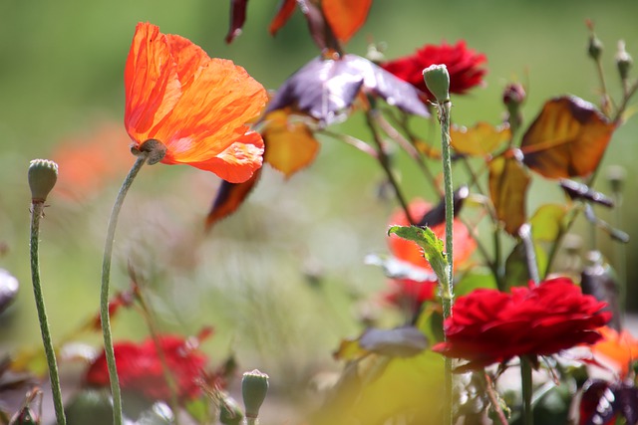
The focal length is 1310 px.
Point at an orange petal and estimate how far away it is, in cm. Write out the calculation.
Position in the image: (149, 82)
Edges: (143, 141), (153, 25)
Apparent span = sqrt((153 - 143)**2 + (141 - 25)**2) = 116 px
True span ~ 3.9 cm
Depth = focal length * true span / apparent span = 1310 * 3.9 / 116 = 44.0 cm
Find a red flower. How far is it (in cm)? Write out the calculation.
Position in the image: (520, 321)
Edges: (433, 347), (608, 312)
Apparent span = sqrt((608 - 433)**2 + (347 - 312)**2) = 178 px
True span ~ 6.5 cm
Depth = focal length * true span / apparent span = 1310 * 6.5 / 178 = 47.8 cm
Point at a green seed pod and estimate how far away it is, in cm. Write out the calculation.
Position in the image: (253, 391)
Edges: (251, 417), (256, 369)
Apparent span = sqrt((256 - 251)**2 + (417 - 369)**2) = 48 px
True span ~ 1.5 cm
Depth = focal length * true span / apparent span = 1310 * 1.5 / 48 = 40.9 cm
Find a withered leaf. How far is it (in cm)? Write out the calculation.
Position in the image: (566, 138)
Edges: (525, 163), (604, 115)
Apparent span = sqrt((604 - 525)**2 + (163 - 115)**2) = 92 px
True span ~ 3.9 cm
Depth = focal length * true span / apparent span = 1310 * 3.9 / 92 = 55.5 cm
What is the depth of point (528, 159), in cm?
55.8
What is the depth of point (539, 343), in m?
0.480
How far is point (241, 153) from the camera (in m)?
0.456
